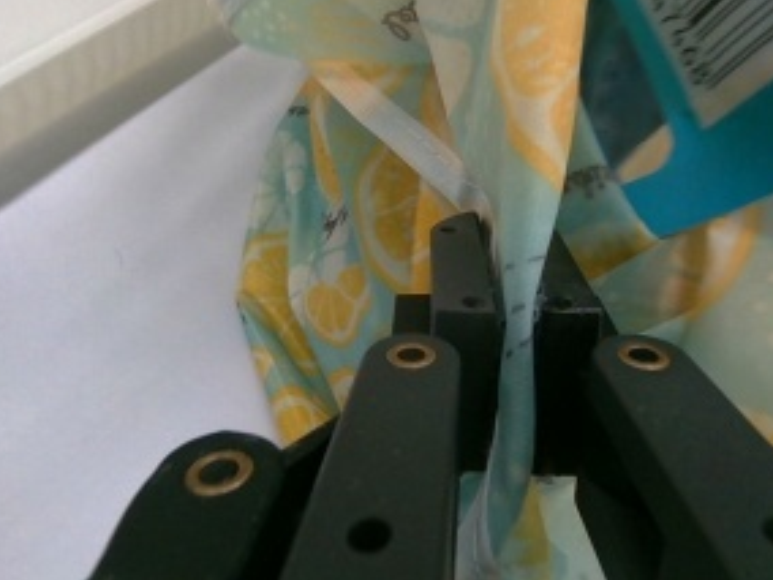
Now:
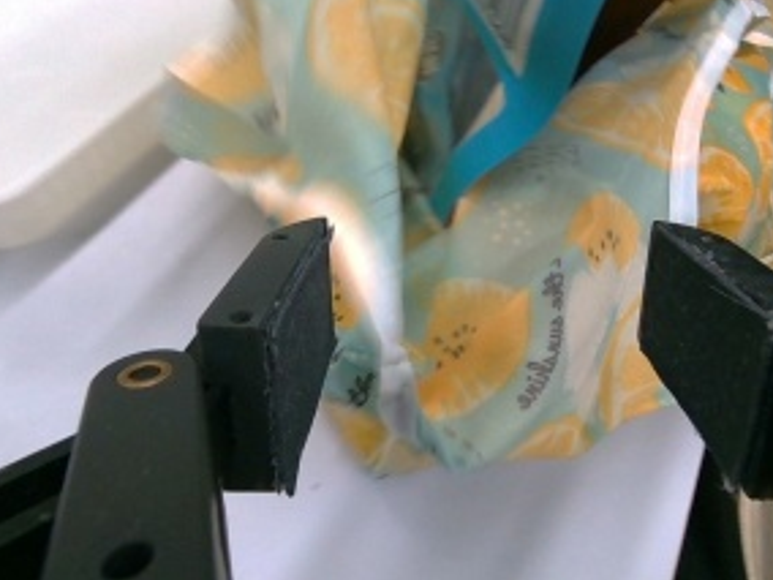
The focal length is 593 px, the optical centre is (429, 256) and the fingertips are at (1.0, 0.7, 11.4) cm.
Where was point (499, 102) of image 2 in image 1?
[663, 152]
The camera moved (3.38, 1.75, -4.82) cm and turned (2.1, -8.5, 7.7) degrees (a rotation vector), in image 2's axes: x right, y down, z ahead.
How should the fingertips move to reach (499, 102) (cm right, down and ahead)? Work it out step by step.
In image 1: (663, 152)
Lens distortion: small
With the camera's turn undone = (663, 152) rotated by (-2.1, 8.5, -7.7) degrees = (753, 129)
Shift in x = 753 - 499 = 254 px
Pixels from centre = 753 - 429 = 324 px
Depth = (focal length * move right - pixels from centre * move ahead) / shift = (593 * 3.38 - 324 * (-4.82)) / 254 = (2004.34 - (-1561.68)) / 254 = 3566.02 / 254 = 14.0 cm
Right of the camera = (x - centre x) * depth / focal length = (499 - 429) * 14.0 / 593 = 1.7 cm
Down from the camera = (y - centre y) * depth / focal length = (102 - 256) * 14.0 / 593 = -3.6 cm
From the fingertips = (right, down, depth) - fingertips = (1.7, -3.6, 14.0) - (1.0, 0.7, 11.4) = (0.7, -4.3, 2.6) cm
Between the fingers? no
